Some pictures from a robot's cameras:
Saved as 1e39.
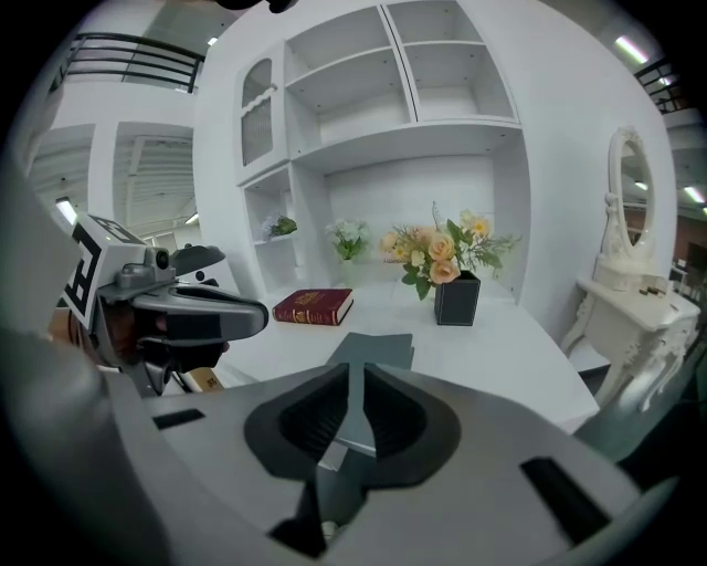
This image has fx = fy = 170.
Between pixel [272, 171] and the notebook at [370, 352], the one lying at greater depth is pixel [272, 171].
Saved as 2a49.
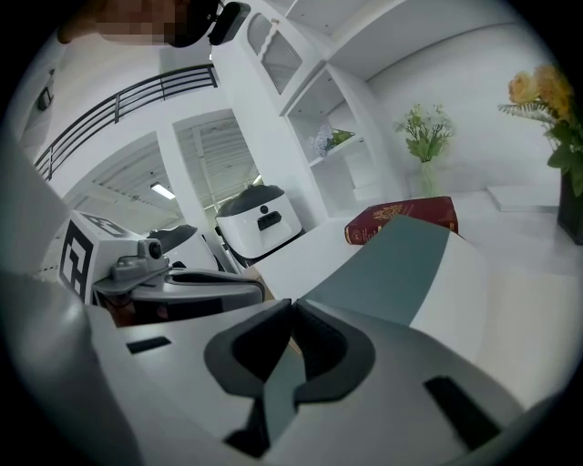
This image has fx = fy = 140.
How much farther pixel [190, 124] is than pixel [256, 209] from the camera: 41 cm.
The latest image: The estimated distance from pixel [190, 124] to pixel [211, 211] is 436 cm.
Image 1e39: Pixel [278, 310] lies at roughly 48 cm from the camera.
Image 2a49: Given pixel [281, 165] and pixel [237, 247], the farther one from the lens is pixel [281, 165].
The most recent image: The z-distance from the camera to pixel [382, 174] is 32 cm.
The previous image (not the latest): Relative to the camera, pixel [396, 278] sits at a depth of 73 cm.
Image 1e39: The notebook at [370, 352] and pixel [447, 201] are 61 cm apart.
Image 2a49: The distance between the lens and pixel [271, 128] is 97 cm.
